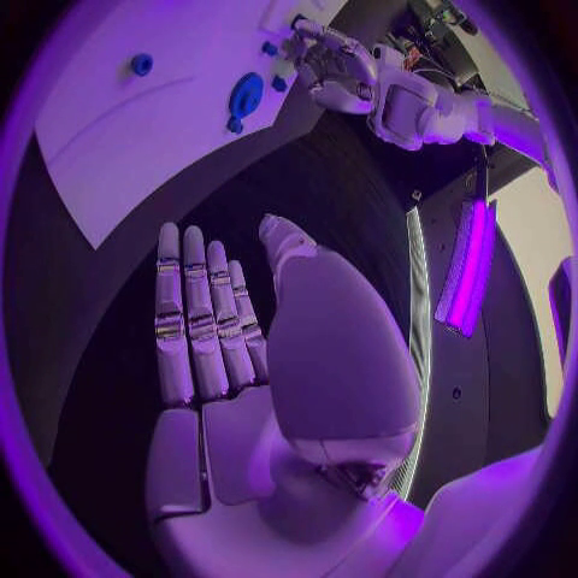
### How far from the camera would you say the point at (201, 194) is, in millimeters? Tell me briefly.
The estimated depth of the point at (201, 194) from the camera is 297mm.

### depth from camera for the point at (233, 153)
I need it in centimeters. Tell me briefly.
The camera is separated from the point at (233, 153) by 29.2cm.

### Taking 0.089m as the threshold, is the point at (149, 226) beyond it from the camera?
Yes.

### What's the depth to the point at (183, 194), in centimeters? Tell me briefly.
The point at (183, 194) is at a depth of 24.1cm.

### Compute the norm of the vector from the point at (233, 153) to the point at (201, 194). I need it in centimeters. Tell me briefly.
The distance of the point at (233, 153) from the point at (201, 194) is about 9.6cm.

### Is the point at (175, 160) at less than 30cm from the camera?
Yes.

